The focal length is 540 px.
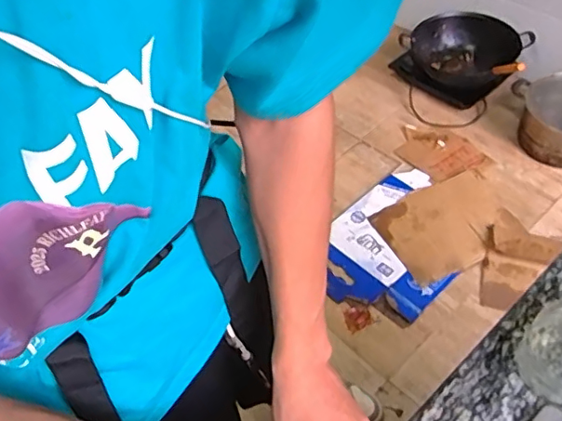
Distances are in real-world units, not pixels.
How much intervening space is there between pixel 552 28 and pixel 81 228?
1.823m

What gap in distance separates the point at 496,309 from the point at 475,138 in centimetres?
63.2

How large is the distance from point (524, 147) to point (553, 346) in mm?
1268

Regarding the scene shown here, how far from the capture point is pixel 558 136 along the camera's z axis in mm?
1595

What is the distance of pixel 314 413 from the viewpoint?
0.470 m

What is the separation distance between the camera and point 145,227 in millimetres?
328

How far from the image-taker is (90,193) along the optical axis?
0.259 metres

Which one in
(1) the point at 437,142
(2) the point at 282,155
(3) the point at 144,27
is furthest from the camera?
(1) the point at 437,142

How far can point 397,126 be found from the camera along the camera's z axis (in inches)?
72.37

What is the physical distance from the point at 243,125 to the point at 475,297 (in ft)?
3.909

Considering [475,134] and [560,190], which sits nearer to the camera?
[560,190]

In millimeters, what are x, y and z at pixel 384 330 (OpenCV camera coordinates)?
(263, 308, 1406)

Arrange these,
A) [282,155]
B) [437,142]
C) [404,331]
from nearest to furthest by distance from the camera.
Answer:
[282,155] < [404,331] < [437,142]

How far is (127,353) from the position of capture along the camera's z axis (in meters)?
0.444

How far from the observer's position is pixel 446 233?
5.065ft

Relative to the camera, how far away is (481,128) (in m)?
1.810

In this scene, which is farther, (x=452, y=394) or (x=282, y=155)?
(x=452, y=394)

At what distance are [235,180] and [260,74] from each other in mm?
186

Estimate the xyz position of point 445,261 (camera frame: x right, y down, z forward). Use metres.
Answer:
(0.442, 0.139, 1.502)

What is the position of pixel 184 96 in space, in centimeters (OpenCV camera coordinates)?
(-5.2, -6.1, 28.8)

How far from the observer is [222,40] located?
0.285 metres

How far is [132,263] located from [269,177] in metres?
0.126

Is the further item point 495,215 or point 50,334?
point 495,215
